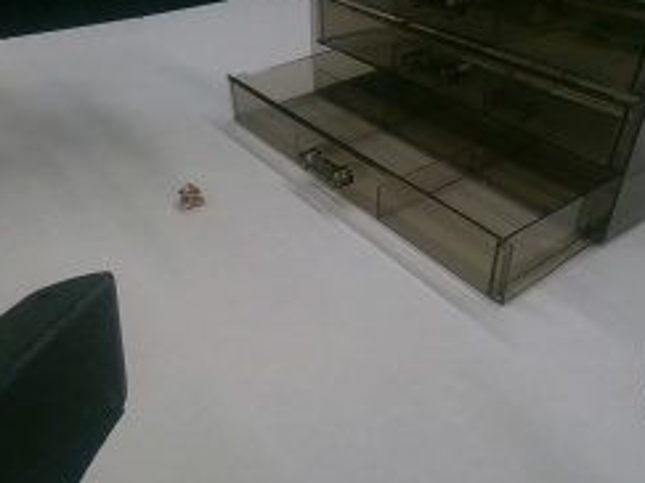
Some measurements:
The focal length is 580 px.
### how much deeper in the frame is the spot at column 378, row 213 than the spot at column 272, row 468
The spot at column 378, row 213 is 104 millimetres farther back.

### Tell me how far into the scene the spot at column 641, row 203 sits, measured from the camera.
Looks like 272 millimetres.

### which is nearer, the spot at column 242, row 51 or the spot at column 455, row 277
It's the spot at column 455, row 277.

### How much distance separates the camera from the spot at column 242, row 229?
Approximately 283 millimetres.

### So how far is the spot at column 436, row 59 from the spot at column 641, row 203?
About 125 millimetres, straight-line.

### Where along the depth axis is the spot at column 436, row 59, counting from the camera?
The camera is 308 millimetres from the spot at column 436, row 59.

